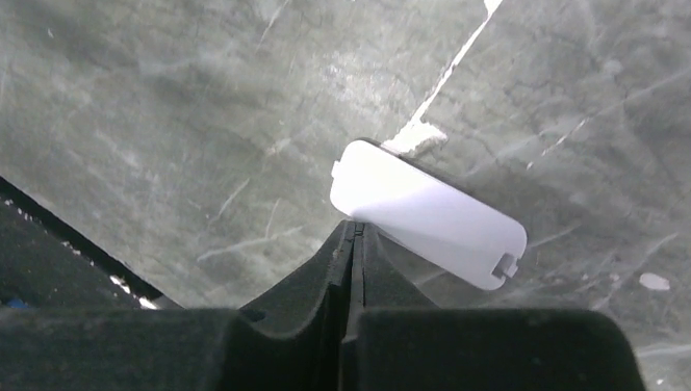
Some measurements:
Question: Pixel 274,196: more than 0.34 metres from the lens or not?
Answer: No

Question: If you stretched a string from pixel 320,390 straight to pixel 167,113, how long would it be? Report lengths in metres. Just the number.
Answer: 0.126

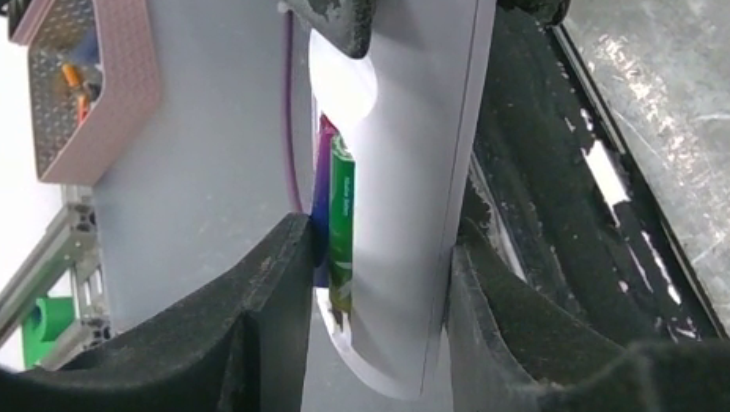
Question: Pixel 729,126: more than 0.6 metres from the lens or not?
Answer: No

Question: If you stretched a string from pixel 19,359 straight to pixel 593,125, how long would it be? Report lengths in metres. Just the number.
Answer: 0.767

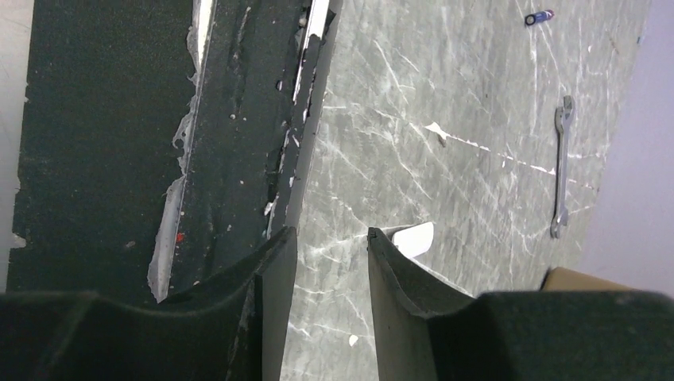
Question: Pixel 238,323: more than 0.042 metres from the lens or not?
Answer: Yes

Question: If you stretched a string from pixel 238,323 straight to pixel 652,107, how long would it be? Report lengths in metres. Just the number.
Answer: 0.839

